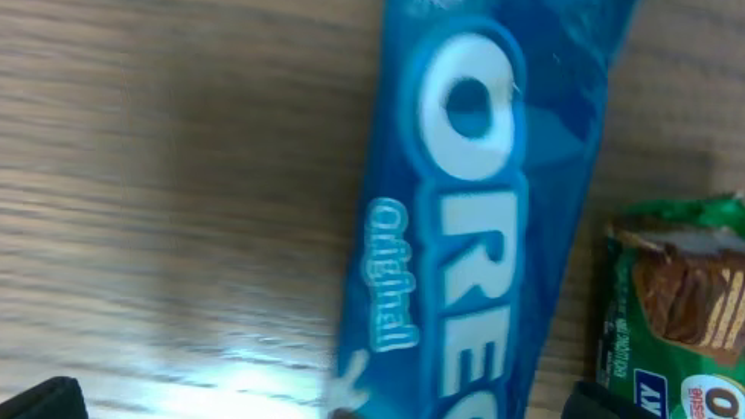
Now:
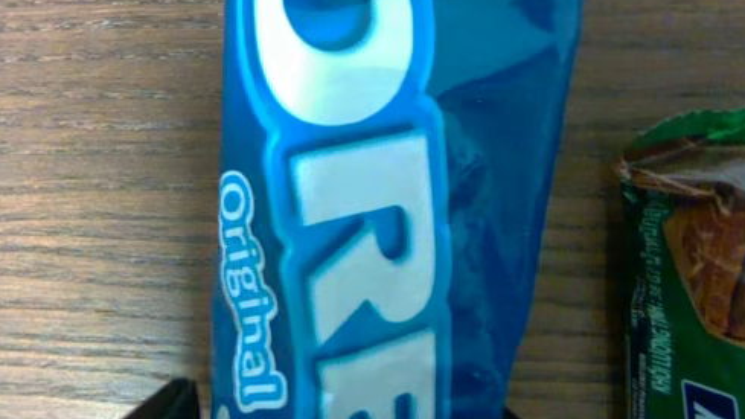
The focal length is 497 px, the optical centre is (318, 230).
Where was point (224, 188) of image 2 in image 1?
[376, 208]
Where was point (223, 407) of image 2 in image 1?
[360, 350]
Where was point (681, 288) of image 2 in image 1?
[639, 307]
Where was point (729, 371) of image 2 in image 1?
[664, 360]
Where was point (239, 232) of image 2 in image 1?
[391, 237]
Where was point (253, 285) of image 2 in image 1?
[396, 271]
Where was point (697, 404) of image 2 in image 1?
[642, 384]
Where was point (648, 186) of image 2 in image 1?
[624, 241]
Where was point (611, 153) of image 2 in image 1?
[598, 218]
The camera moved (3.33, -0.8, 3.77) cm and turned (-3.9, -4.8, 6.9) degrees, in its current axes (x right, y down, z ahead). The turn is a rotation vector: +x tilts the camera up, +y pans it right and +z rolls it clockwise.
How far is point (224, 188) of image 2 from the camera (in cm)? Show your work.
In image 1: (376, 208)
Lens distortion: small
With the camera's turn undone = (376, 208) rotated by (3.9, 4.8, -6.9) degrees = (414, 164)
Parallax in x = 414 - 224 = 190 px
Pixels from centre = 414 - 318 = 96 px
Depth = (focal length * move right - pixels from centre * move ahead) / parallax = (497 * 3.33 - 96 * 3.77) / 190 = (1655.01 - 361.92) / 190 = 1293.09 / 190 = 6.8 cm
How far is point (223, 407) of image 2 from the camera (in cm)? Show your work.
In image 1: (360, 350)
Lens distortion: small
With the camera's turn undone = (360, 350) rotated by (3.9, 4.8, -6.9) degrees = (414, 308)
Parallax in x = 414 - 223 = 191 px
Pixels from centre = 414 - 318 = 96 px
Depth = (focal length * move right - pixels from centre * move ahead) / parallax = (497 * 3.33 - 96 * 3.77) / 191 = (1655.01 - 361.92) / 191 = 1293.09 / 191 = 6.8 cm
